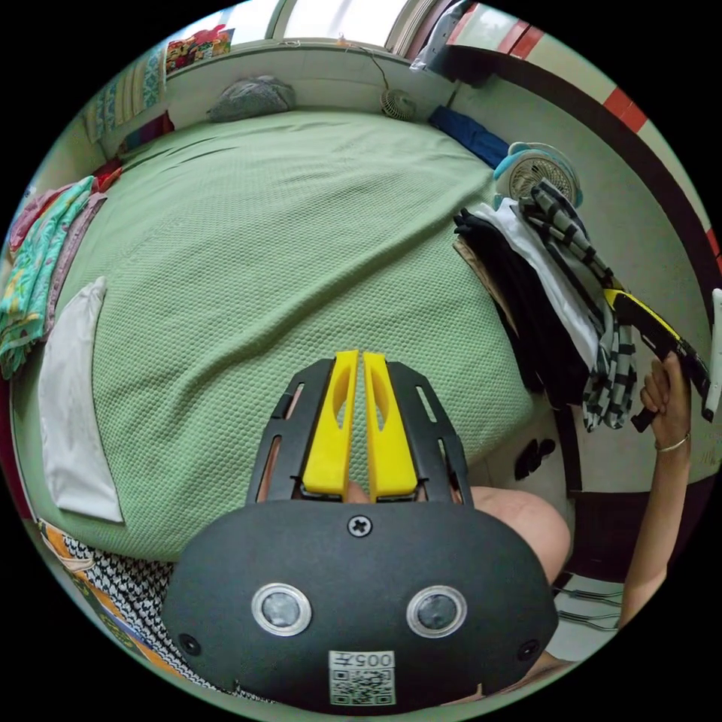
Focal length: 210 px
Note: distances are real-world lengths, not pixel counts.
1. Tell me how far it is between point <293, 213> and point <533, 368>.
18.7 in
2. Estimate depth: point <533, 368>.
11.3 in
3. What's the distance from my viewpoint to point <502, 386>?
11.3 in
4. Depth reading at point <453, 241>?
13.4 in
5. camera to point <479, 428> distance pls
10.5 in
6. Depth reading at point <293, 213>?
11.0 in
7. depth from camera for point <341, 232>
11.5 in
